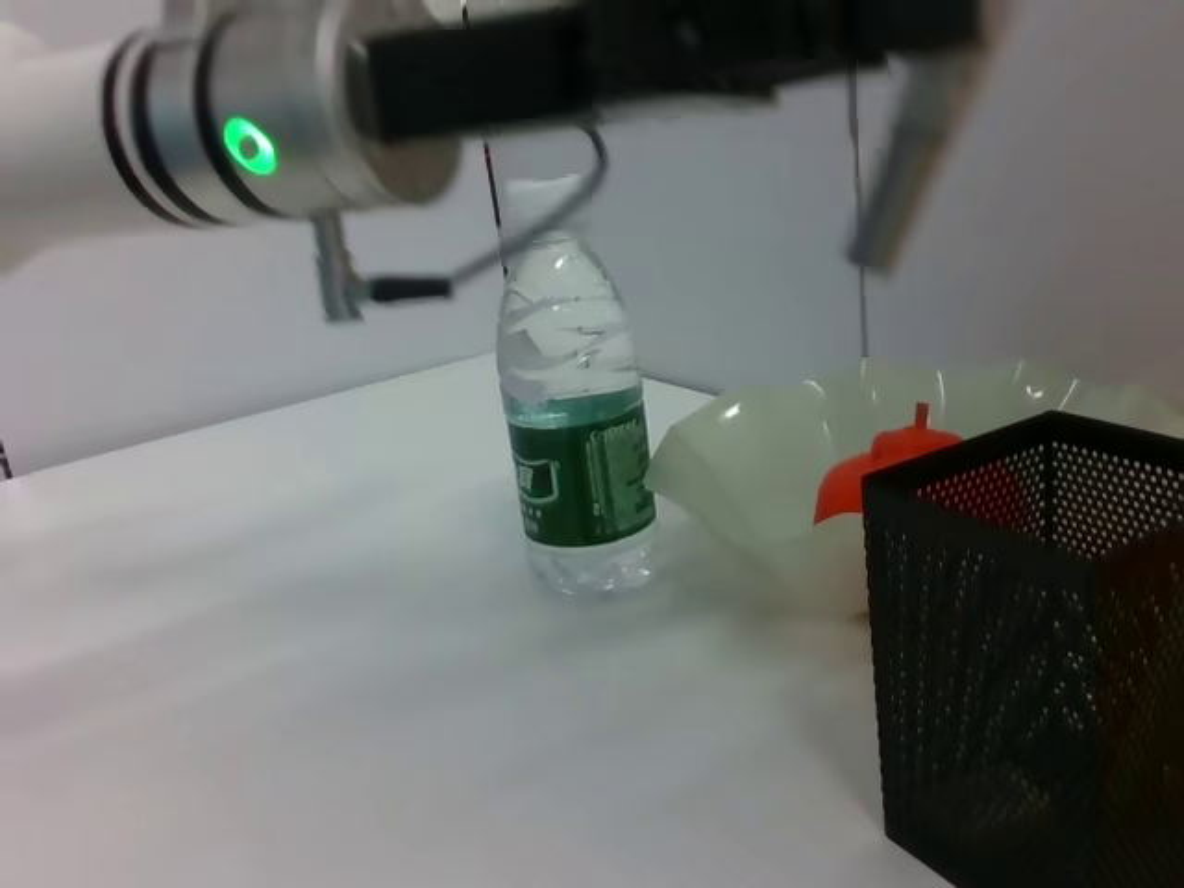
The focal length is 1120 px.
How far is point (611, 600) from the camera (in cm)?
48.3
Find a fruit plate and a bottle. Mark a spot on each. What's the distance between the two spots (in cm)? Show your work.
Fruit plate: at (746, 461), depth ≈ 54.0 cm
Bottle: at (568, 370), depth ≈ 45.1 cm
Offset across the image ≈ 9.1 cm
Depth offset = 54.0 - 45.1 = 8.9 cm
Total distance = √(offset across the image² + depth offset²) = √(9.1² + 8.9²) = 12.7 cm
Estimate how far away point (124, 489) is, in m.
0.719
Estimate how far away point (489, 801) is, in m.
0.359
